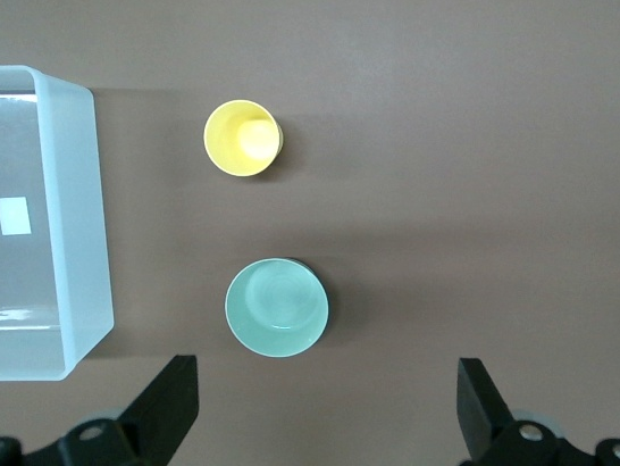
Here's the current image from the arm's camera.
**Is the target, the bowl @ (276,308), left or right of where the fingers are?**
left

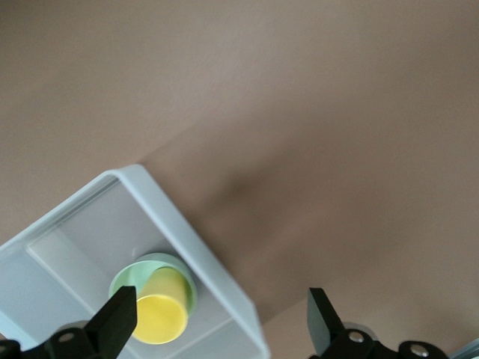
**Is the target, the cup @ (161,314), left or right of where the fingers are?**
left

